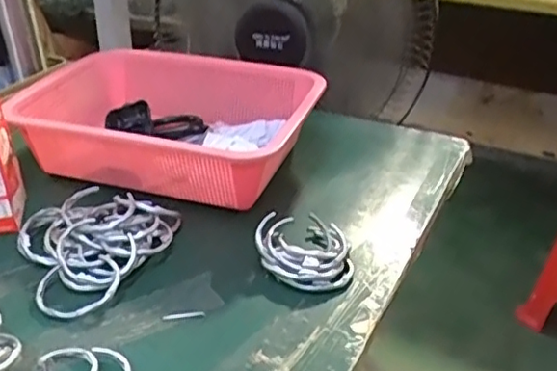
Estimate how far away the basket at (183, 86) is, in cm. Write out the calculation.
Edges: (3, 102), (293, 148)
Physical size ≈ 31.6 cm
Size in the image = √((293 − 3)² + (148 − 102)²) = 294 px
Focal length ≈ 610 px
Distance = focal length × physical size ÷ size in the image = 610 × 31.6 ÷ 294 = 65.6 cm
